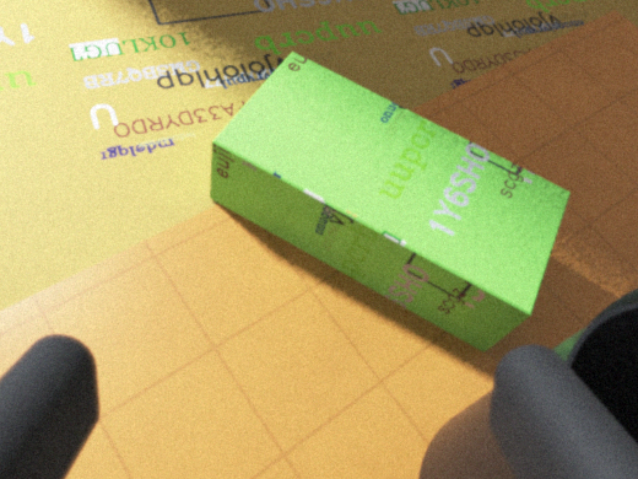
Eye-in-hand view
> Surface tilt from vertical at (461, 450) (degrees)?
1
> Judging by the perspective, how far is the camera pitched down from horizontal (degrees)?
58
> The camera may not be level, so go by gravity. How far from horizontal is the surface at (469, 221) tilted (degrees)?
0
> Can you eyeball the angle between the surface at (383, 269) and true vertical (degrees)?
0
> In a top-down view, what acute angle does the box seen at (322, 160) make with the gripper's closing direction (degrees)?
28
